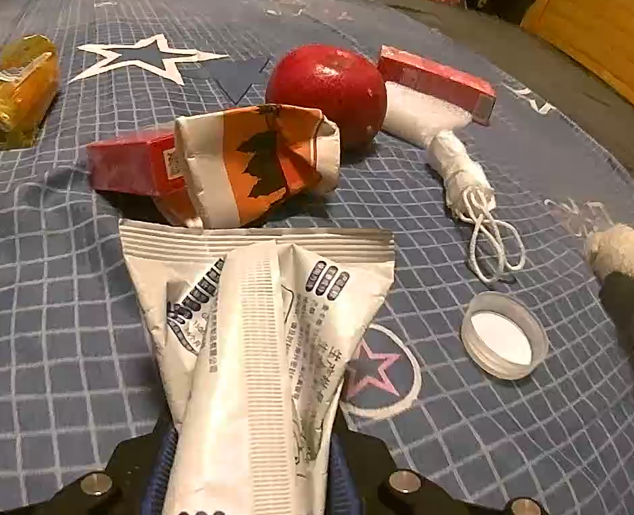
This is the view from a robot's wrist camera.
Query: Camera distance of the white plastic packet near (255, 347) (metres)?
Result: 0.094 metres
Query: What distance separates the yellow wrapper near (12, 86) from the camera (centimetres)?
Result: 18.0 centimetres
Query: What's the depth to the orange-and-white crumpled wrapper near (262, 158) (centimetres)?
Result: 15.4 centimetres
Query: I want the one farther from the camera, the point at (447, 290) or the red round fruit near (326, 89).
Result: the red round fruit near (326, 89)
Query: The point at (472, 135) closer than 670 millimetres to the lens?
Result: yes
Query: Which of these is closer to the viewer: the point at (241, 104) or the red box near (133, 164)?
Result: the red box near (133, 164)
